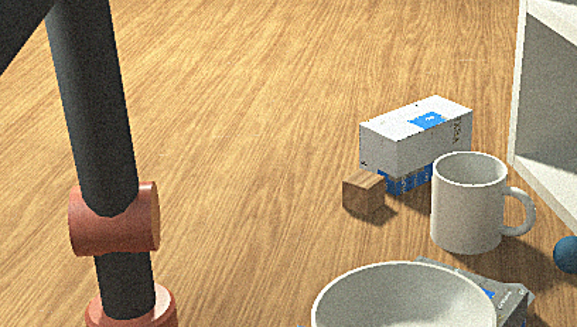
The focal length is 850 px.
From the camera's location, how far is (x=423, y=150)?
0.969 m

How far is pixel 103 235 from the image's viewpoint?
0.693 m

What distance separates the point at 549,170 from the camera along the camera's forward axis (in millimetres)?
969

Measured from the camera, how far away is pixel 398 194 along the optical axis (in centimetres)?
96.8

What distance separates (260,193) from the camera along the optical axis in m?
0.990

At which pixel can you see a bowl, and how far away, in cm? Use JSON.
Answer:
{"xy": [403, 322], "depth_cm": 61.1}

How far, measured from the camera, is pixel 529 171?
38.22 inches
